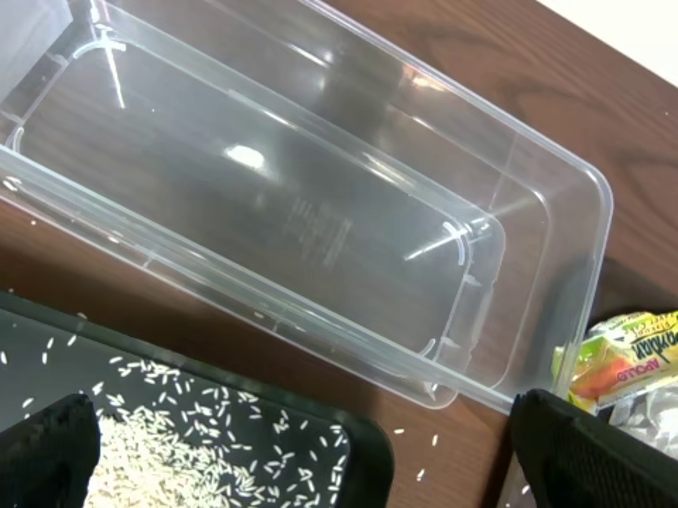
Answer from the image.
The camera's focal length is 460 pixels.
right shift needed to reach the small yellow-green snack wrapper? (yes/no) Yes
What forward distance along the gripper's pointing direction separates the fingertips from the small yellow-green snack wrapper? Approximately 18.8 centimetres
